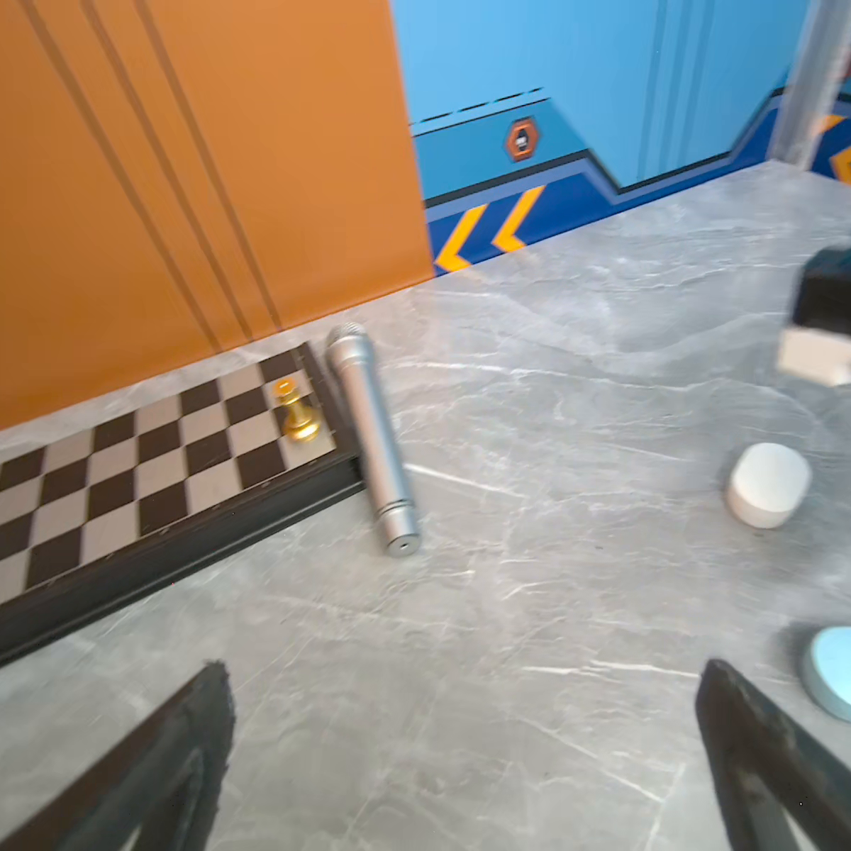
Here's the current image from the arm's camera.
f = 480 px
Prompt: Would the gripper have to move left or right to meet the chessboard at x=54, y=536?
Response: left

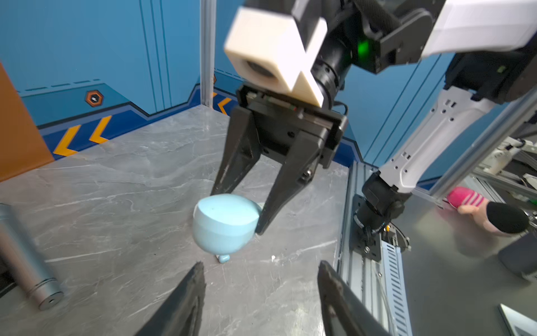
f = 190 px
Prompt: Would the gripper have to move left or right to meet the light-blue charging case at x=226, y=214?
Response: left

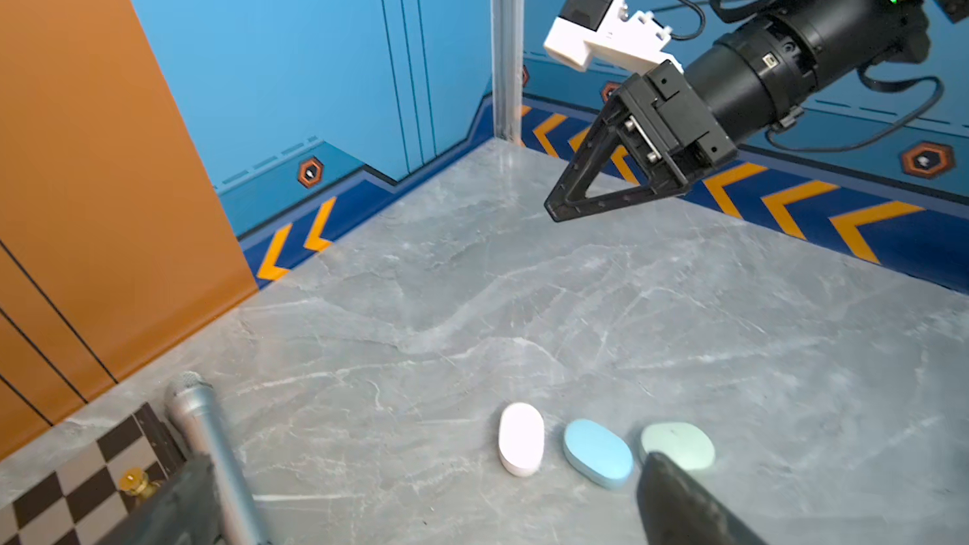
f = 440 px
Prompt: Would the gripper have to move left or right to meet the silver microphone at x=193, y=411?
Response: left

